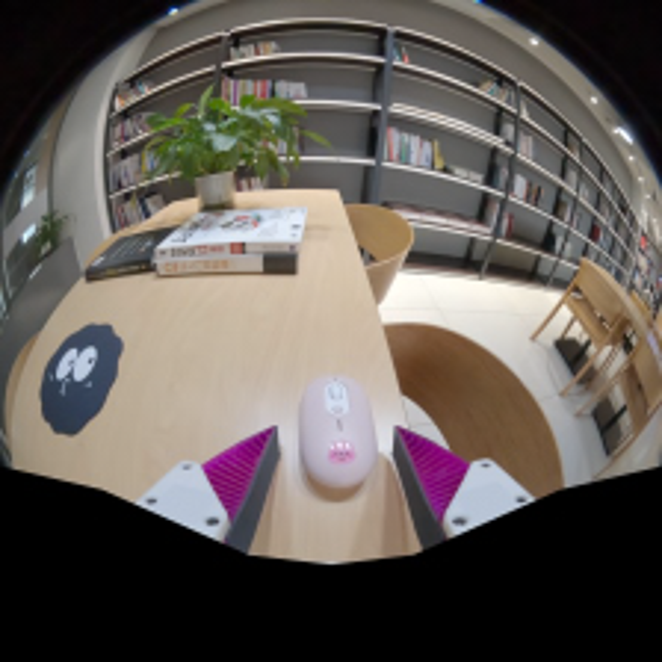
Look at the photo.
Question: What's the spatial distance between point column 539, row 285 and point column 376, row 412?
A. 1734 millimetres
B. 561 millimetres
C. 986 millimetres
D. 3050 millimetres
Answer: D

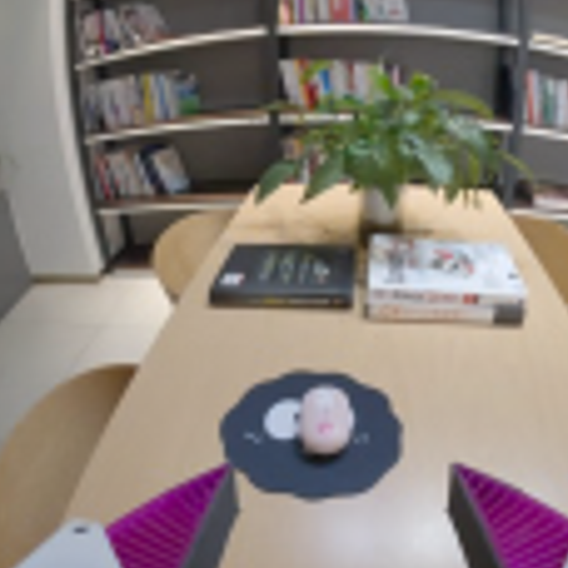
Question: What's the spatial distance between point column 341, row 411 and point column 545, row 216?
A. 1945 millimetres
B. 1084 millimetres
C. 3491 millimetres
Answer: A

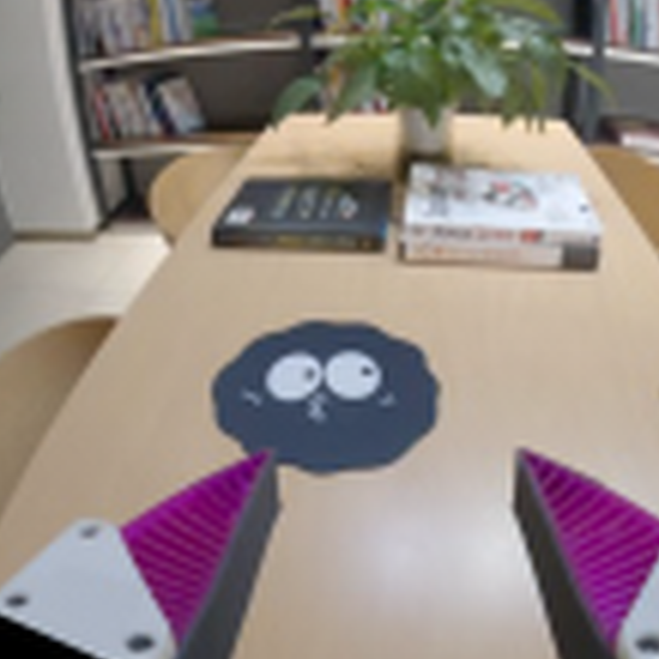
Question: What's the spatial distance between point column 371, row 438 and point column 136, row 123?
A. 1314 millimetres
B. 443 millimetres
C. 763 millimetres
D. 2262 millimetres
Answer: D

